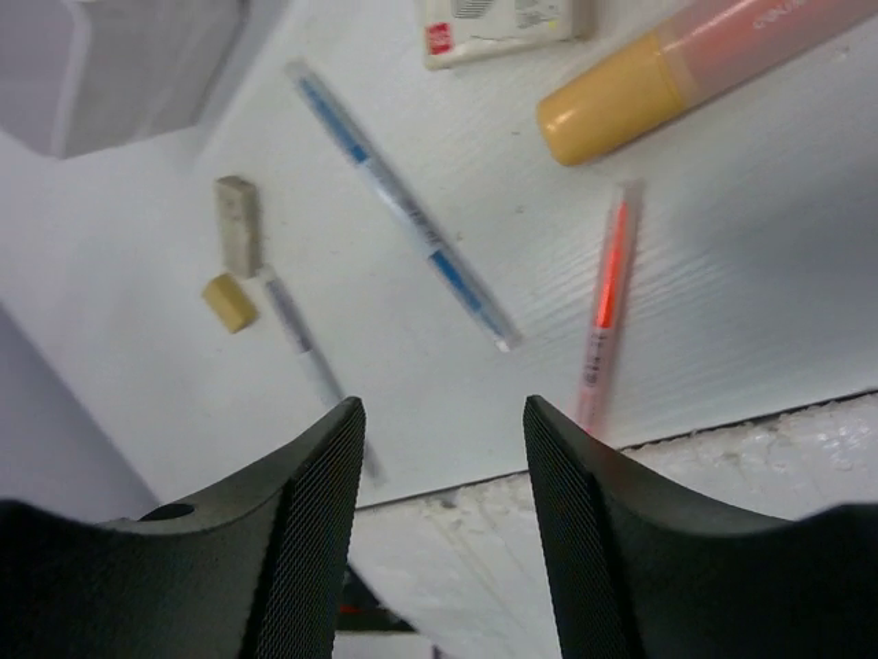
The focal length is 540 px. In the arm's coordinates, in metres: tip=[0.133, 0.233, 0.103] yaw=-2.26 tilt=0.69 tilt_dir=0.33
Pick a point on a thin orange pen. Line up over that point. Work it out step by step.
Thin orange pen: at (620, 236)
Spot straight below the gripper: (583, 283)
Offset right in the image ~ 0.011 m
Offset up in the image ~ 0.022 m
Image right, in the arm's axes = (cos(yaw), sin(yaw)) = (cos(-2.26), sin(-2.26)) = (-0.636, -0.772)
Image up, in the arm's axes = (-sin(yaw), cos(yaw)) = (0.772, -0.636)
Move = offset right * image right + offset up * image up = 0.011 * (-0.636, -0.772) + 0.022 * (0.772, -0.636) = (0.010, -0.022) m
Goal = tip + move = (0.133, 0.233) + (0.010, -0.022) = (0.143, 0.211) m
Length of the move = sqrt(0.010**2 + (-0.022)**2) = 0.024 m
Lined up before moving (within 0.02 m)? 0.024 >= 0.02, so no
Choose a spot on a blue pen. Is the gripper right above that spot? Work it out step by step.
Blue pen: at (318, 96)
Spot straight below the gripper: (583, 283)
Offset right in the image ~ -0.136 m
Offset up in the image ~ 0.061 m
Image right, in the arm's axes = (cos(yaw), sin(yaw)) = (cos(-2.26), sin(-2.26)) = (-0.636, -0.772)
Image up, in the arm's axes = (-sin(yaw), cos(yaw)) = (0.772, -0.636)
Move = offset right * image right + offset up * image up = -0.136 * (-0.636, -0.772) + 0.061 * (0.772, -0.636) = (0.134, 0.066) m
Goal = tip + move = (0.133, 0.233) + (0.134, 0.066) = (0.267, 0.299) m
Length of the move = sqrt(0.134**2 + 0.066**2) = 0.149 m
Lined up (within 0.02 m)? 0.149 >= 0.02, so no
